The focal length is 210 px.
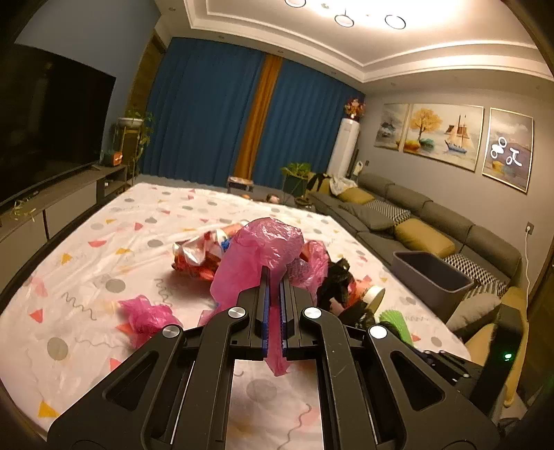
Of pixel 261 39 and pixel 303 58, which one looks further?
pixel 303 58

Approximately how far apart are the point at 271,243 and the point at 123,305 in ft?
0.710

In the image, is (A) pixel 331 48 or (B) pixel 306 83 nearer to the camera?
(A) pixel 331 48

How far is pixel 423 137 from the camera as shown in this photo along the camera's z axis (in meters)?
2.066

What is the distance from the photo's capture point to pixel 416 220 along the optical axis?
5.861ft

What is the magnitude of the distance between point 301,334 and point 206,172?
3.391 metres

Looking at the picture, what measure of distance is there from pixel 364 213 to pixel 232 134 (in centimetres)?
226.8

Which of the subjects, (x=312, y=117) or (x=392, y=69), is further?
(x=312, y=117)

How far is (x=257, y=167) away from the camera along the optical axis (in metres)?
3.362

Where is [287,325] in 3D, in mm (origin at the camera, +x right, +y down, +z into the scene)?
(5, 40, 74)

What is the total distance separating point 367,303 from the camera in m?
0.269

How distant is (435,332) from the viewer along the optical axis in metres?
0.288

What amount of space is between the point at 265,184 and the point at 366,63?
8.782ft

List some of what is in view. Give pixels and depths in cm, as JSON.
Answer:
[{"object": "pink plastic bag", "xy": [267, 249], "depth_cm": 11.2}, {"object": "patterned tablecloth", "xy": [104, 270], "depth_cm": 23.8}, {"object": "grey sofa", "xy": [433, 222], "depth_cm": 170.3}]

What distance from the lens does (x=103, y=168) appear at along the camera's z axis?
55.67 inches

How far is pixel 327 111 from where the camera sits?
10.712 feet

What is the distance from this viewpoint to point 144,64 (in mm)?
1836

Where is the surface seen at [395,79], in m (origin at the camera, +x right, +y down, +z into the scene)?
(1.751, -2.026, 2.161)
